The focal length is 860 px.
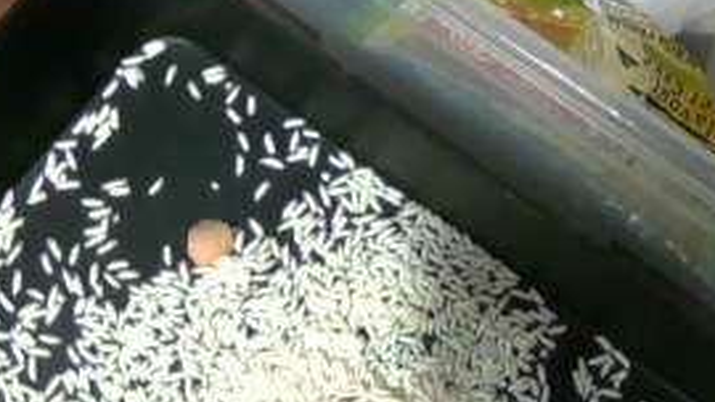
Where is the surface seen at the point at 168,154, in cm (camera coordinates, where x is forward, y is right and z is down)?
(26.2, -5.4, -1.3)

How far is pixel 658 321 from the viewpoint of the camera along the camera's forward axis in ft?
0.756

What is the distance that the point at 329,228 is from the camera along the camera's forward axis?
0.252m

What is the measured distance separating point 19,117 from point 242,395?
10.0 cm

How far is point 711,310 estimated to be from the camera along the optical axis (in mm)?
227

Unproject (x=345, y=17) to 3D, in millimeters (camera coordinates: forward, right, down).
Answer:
(241, -2, -50)

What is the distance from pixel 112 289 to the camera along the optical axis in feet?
0.831

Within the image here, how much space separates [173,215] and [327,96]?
0.056 metres

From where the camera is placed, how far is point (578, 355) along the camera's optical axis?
0.236 meters

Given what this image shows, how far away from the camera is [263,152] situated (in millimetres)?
260

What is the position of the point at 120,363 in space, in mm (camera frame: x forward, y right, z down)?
(248, -64, 45)

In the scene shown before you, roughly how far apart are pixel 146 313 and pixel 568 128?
0.130 metres

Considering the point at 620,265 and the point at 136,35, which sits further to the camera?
the point at 136,35

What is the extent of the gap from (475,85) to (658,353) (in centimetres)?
9.1

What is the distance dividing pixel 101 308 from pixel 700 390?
17.0 centimetres

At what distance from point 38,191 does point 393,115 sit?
0.105 m

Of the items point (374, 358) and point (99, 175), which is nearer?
point (374, 358)

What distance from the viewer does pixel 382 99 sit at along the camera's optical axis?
0.251 meters

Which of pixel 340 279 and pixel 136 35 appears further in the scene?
pixel 136 35

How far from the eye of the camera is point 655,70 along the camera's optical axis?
0.234 metres

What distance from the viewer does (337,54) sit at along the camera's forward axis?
261 mm
